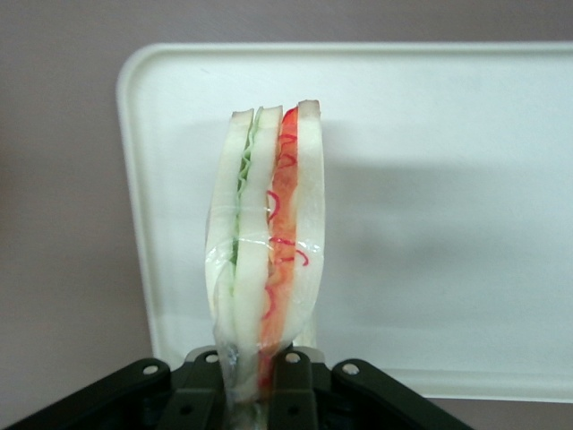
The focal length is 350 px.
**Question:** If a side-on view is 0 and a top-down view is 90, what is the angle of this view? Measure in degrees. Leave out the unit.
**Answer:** 72

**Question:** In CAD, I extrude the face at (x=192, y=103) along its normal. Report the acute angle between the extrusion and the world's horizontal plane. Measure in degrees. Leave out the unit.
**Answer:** 90

